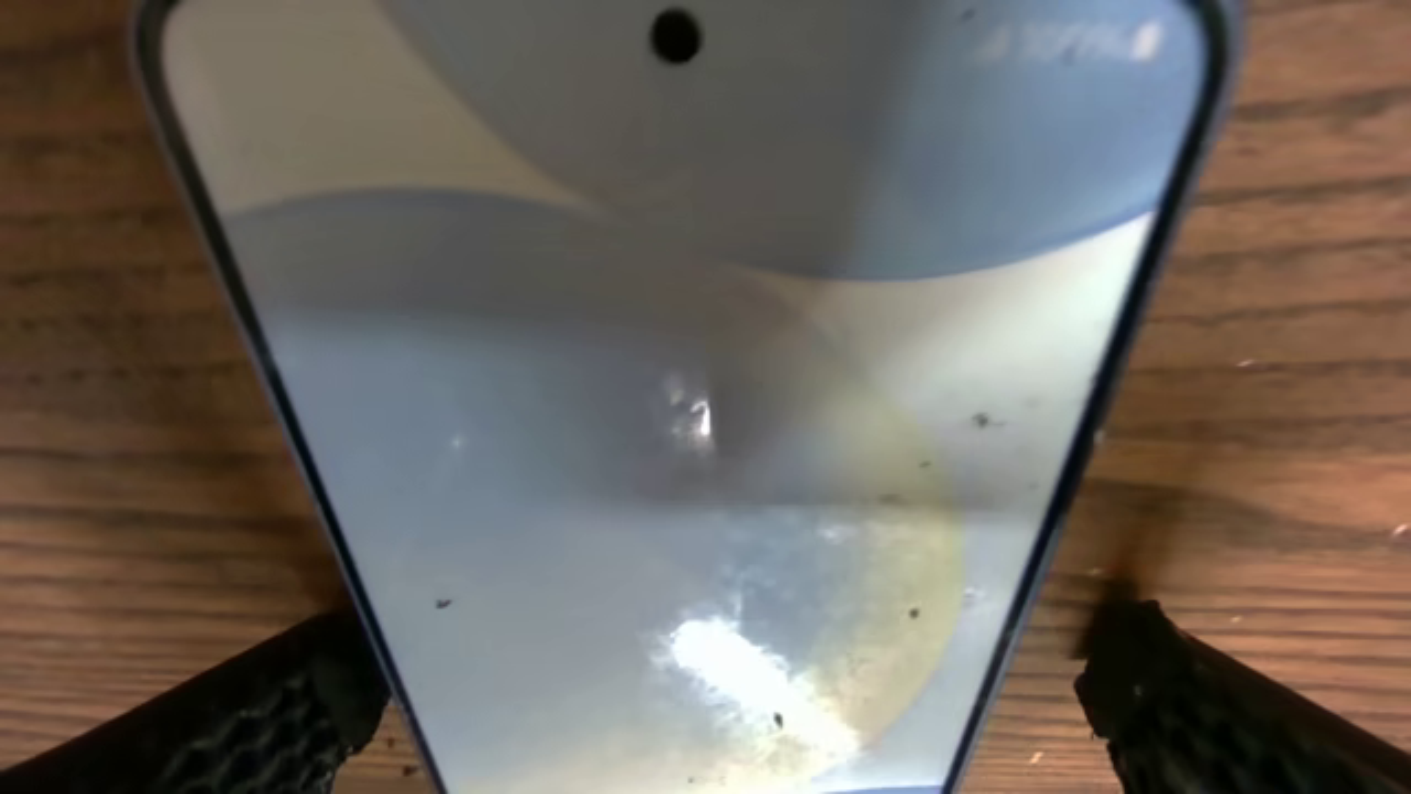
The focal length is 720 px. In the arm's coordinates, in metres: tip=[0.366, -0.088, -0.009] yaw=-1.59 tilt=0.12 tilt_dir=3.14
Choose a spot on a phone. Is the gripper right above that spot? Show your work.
Phone: at (688, 263)
Going straight down, the gripper lands at: (700, 652)
Offset right in the picture ≈ -0.001 m
Offset up in the picture ≈ 0.055 m
Picture right, in the arm's axes = (cos(yaw), sin(yaw)) = (cos(-1.59), sin(-1.59)) = (-0.019, -1.000)
Picture up, in the arm's axes = (-sin(yaw), cos(yaw)) = (1.000, -0.019)
Move = offset right × picture right + offset up × picture up = -0.001 × (-0.019, -1.000) + 0.055 × (1.000, -0.019) = (0.055, 0.000) m
Target = tip + move = (0.366, -0.088) + (0.055, 0.000) = (0.421, -0.088) m
Distance to move = √(0.055² + 0.000²) = 0.055 m
Lined up (within 0.02 m)? 0.055 ≥ 0.02, so no
